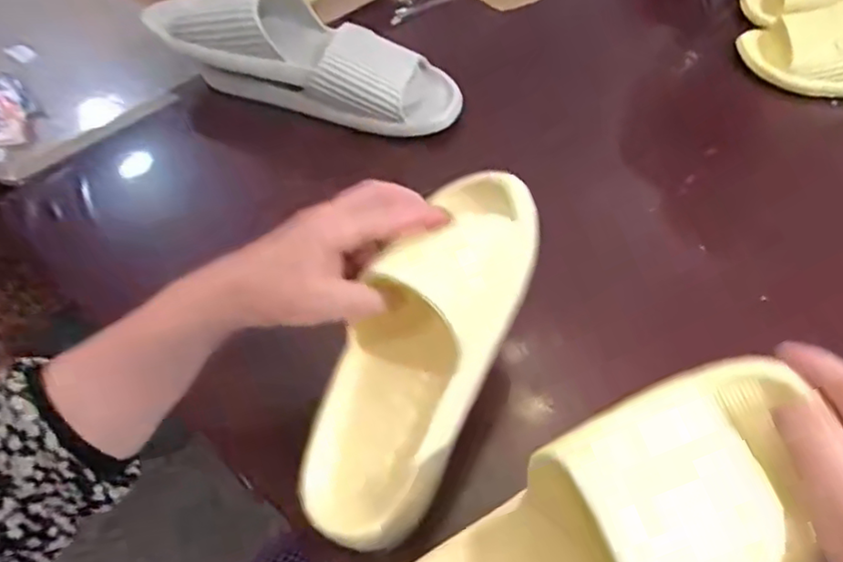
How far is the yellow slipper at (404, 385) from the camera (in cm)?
39.5
